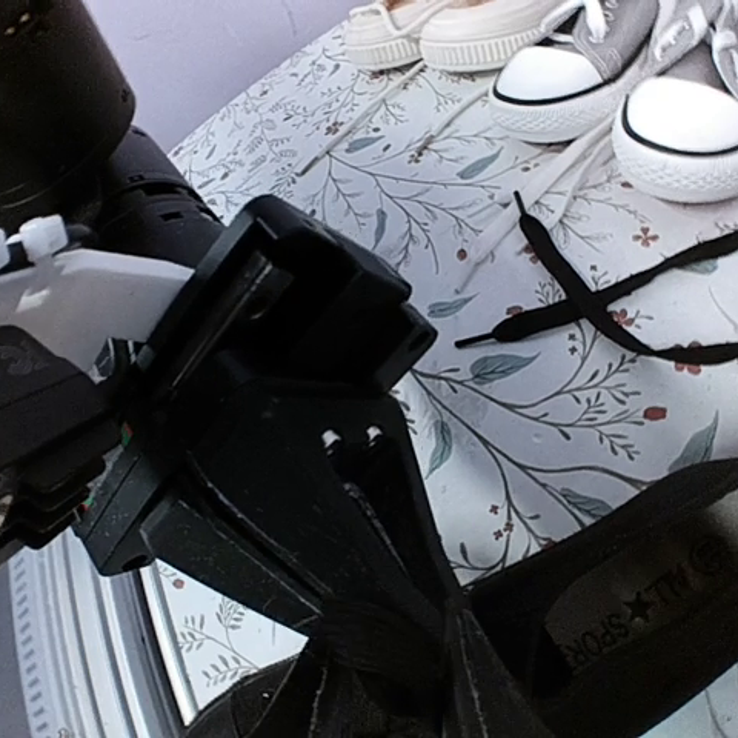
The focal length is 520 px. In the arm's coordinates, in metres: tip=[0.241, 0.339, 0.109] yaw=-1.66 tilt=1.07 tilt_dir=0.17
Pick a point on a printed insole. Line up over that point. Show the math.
Printed insole: pixel (654, 583)
Where the gripper would land: (395, 633)
Gap right in the picture ≈ 0.053 m
Gap up in the picture ≈ 0.011 m
Picture right, in the arm's axes = (cos(yaw), sin(yaw)) = (cos(-1.66), sin(-1.66)) = (-0.089, -0.996)
Picture up, in the arm's axes = (-sin(yaw), cos(yaw)) = (0.996, -0.089)
Move = gap right × picture right + gap up × picture up = 0.053 × (-0.089, -0.996) + 0.011 × (0.996, -0.089) = (0.006, -0.054) m
New position = tip + move = (0.241, 0.339) + (0.006, -0.054) = (0.247, 0.285) m
Length of the move = √(0.006² + (-0.054)²) = 0.054 m
Lined up to begin with (within 0.02 m)? 0.054 ≥ 0.02, so no
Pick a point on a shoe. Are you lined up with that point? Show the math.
Shoe: pixel (701, 129)
Where the gripper would land: (395, 633)
Gap right in the picture ≈ 0.130 m
Gap up in the picture ≈ 0.181 m
Picture right, in the arm's axes = (cos(yaw), sin(yaw)) = (cos(-1.66), sin(-1.66)) = (-0.089, -0.996)
Picture up, in the arm's axes = (-sin(yaw), cos(yaw)) = (0.996, -0.089)
Move = gap right × picture right + gap up × picture up = 0.130 × (-0.089, -0.996) + 0.181 × (0.996, -0.089) = (0.169, -0.146) m
New position = tip + move = (0.241, 0.339) + (0.169, -0.146) = (0.410, 0.193) m
Length of the move = √(0.169² + (-0.146)²) = 0.223 m
Lined up (within 0.02 m)? 0.223 ≥ 0.02, so no
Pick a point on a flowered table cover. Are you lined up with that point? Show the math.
Flowered table cover: pixel (541, 431)
Where the gripper would land: (395, 633)
Gap right in the picture ≈ 0.021 m
Gap up in the picture ≈ 0.081 m
Picture right, in the arm's axes = (cos(yaw), sin(yaw)) = (cos(-1.66), sin(-1.66)) = (-0.089, -0.996)
Picture up, in the arm's axes = (-sin(yaw), cos(yaw)) = (0.996, -0.089)
Move = gap right × picture right + gap up × picture up = 0.021 × (-0.089, -0.996) + 0.081 × (0.996, -0.089) = (0.079, -0.028) m
New position = tip + move = (0.241, 0.339) + (0.079, -0.028) = (0.320, 0.311) m
Length of the move = √(0.079² + (-0.028)²) = 0.084 m
Lined up (within 0.02 m)? 0.084 ≥ 0.02, so no
